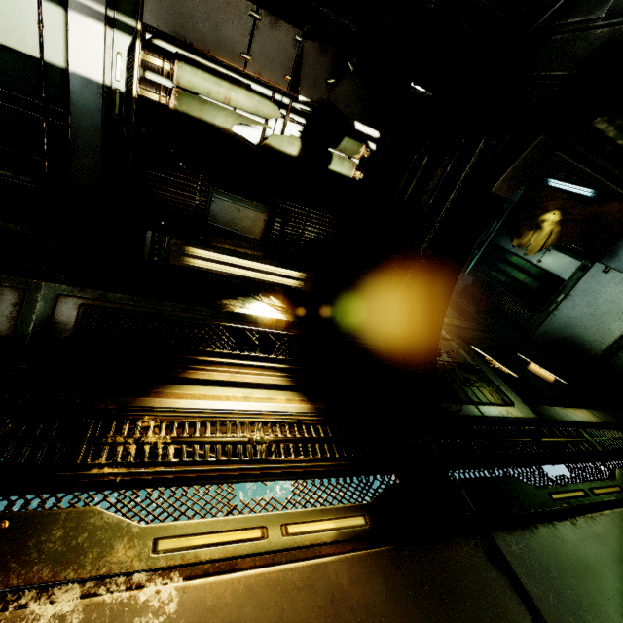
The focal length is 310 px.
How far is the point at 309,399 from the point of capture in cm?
313

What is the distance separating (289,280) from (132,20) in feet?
9.95

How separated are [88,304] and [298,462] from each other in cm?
220

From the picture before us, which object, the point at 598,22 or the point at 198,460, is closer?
the point at 198,460

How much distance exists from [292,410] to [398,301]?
2.05 metres

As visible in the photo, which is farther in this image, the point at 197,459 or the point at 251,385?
the point at 251,385

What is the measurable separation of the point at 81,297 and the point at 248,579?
2451 mm

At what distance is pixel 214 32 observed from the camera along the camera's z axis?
3.30m

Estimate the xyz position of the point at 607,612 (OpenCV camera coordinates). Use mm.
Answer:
(2251, 2288, 2365)

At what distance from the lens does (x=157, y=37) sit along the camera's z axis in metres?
3.37

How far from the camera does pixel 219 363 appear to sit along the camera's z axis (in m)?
3.01

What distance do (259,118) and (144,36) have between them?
1375 mm

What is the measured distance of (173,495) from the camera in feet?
6.71

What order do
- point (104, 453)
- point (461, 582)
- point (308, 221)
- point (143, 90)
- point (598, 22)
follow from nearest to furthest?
point (104, 453)
point (461, 582)
point (598, 22)
point (143, 90)
point (308, 221)

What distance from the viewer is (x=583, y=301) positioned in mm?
8305

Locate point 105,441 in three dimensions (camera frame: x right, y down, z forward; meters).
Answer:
(-1.38, 0.87, 2.09)

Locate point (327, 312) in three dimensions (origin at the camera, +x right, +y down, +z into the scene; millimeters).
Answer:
(199, 18, 3854)

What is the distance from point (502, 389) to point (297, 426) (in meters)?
3.67

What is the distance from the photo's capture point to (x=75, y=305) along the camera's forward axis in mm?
2615

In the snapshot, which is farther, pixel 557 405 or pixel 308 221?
pixel 557 405

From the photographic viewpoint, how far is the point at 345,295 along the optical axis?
4.39 meters

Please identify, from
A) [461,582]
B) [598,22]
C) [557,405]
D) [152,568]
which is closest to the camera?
[152,568]

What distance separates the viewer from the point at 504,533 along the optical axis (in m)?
2.62
